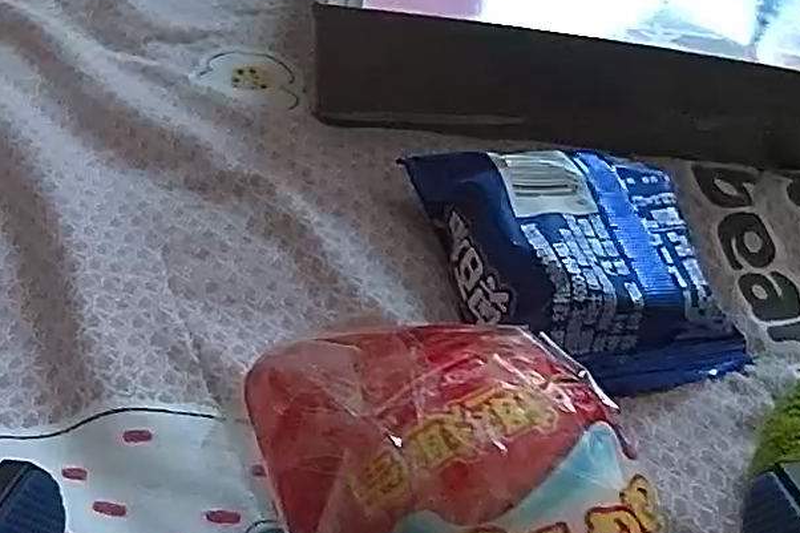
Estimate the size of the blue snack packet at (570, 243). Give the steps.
Actual size ≈ 6.1 cm
Edge pixels: (533, 152), (632, 395)
Size in the image = √((632 − 533)² + (395 − 152)²) = 262 px
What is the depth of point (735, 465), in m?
0.155
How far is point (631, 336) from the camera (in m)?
0.175
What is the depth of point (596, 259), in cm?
17.6
